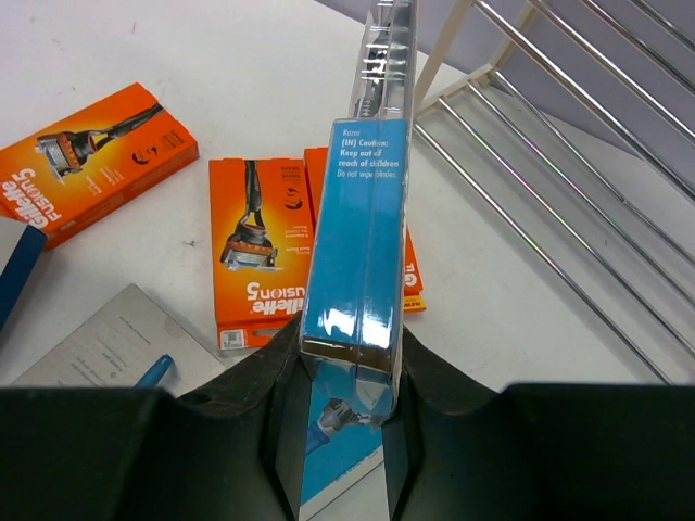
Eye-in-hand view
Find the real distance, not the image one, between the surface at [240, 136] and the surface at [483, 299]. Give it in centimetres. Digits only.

32.9

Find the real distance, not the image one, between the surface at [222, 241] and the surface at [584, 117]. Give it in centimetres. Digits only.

52.9

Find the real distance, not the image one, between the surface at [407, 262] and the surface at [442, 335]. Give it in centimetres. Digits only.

8.5

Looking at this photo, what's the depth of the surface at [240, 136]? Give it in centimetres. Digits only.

48.7

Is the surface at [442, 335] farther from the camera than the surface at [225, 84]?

nope

